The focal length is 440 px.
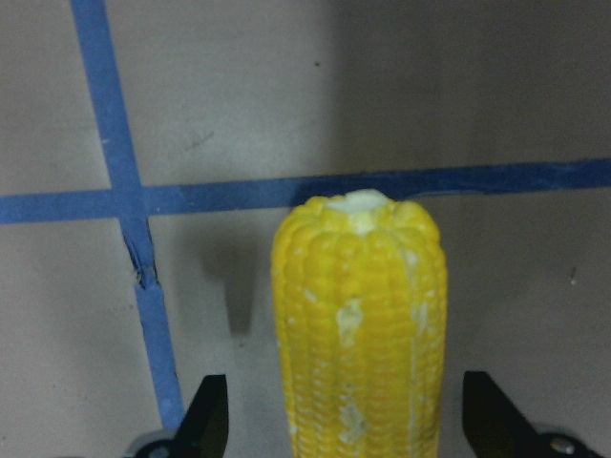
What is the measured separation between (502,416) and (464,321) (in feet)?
0.17

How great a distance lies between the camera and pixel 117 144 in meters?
0.14

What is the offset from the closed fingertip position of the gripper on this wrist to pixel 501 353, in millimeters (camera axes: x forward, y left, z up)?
(14, -64, 9)

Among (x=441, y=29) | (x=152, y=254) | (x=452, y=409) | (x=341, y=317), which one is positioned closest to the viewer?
(x=341, y=317)

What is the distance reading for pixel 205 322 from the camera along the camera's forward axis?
0.548ft

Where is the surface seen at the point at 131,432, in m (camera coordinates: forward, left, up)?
(0.185, 0.075, -0.086)

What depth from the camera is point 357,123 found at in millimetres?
143

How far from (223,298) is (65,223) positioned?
0.06 meters

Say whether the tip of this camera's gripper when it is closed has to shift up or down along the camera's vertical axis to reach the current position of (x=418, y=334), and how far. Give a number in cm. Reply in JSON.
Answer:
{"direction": "up", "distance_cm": 3.1}

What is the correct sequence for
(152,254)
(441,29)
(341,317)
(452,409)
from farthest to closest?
(452,409)
(152,254)
(441,29)
(341,317)

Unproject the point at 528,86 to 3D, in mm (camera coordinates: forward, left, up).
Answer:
(139, -69, 45)

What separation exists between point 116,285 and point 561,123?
163mm

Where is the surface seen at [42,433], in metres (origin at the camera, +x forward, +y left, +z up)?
(0.185, 0.112, -0.087)

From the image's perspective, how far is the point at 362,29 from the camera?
13.3 centimetres

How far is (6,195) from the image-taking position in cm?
14.9

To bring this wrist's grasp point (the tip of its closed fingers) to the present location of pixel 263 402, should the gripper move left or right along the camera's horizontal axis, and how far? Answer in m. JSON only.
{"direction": "left", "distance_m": 0.031}

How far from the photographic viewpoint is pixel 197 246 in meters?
0.16

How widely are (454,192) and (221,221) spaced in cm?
8.1

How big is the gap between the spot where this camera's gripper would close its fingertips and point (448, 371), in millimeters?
46

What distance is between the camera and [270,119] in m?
0.14

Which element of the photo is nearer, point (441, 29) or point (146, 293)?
point (441, 29)

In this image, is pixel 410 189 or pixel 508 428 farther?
pixel 410 189

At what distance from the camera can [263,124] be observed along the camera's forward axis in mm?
142

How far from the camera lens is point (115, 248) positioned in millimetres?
156

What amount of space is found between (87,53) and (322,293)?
0.10 m

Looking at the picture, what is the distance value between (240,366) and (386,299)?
0.09 m

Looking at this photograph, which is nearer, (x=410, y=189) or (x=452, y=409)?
(x=410, y=189)
